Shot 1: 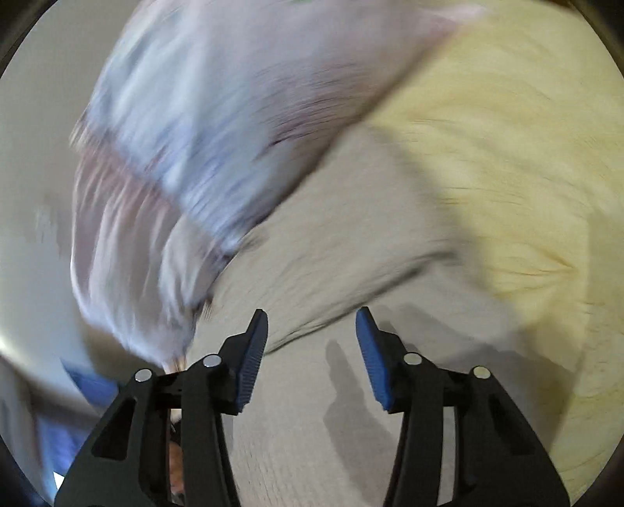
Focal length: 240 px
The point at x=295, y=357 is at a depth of 16.8 centimeters.
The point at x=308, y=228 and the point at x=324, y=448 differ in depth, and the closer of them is the point at x=324, y=448.
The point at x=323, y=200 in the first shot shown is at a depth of 19.6 centimeters.
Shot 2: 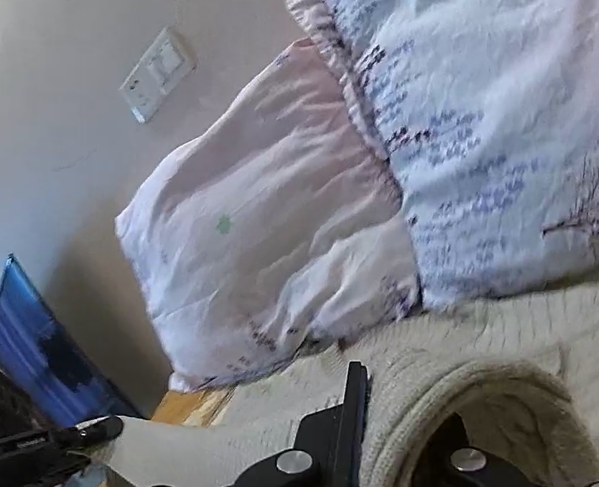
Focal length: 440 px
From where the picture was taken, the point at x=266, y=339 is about 57.0 centimeters away.
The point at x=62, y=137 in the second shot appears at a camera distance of 85.0 centimeters.
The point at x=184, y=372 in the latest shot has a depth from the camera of 72.6 centimeters.
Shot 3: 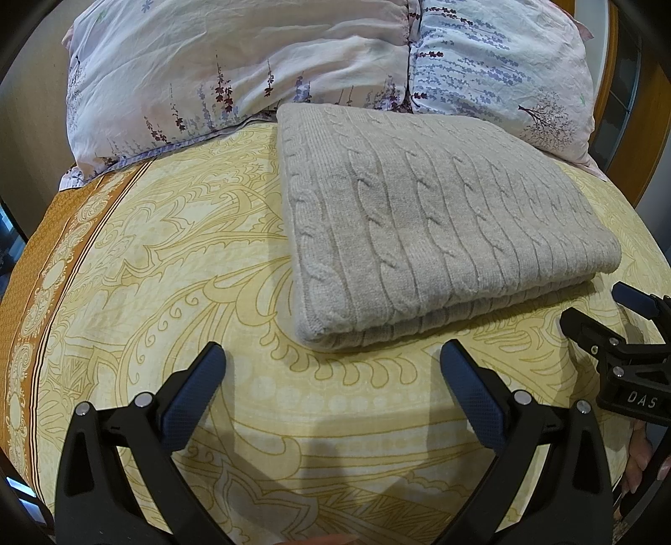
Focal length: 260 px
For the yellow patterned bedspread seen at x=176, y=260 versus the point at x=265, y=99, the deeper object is the point at x=265, y=99.
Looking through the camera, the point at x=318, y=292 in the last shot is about 9.1 centimeters away.
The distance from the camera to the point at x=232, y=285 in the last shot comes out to 13.5 centimeters.
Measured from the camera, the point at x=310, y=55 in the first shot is 14.6 centimeters away.
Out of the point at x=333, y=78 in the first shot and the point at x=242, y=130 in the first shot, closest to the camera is the point at x=333, y=78 in the first shot.
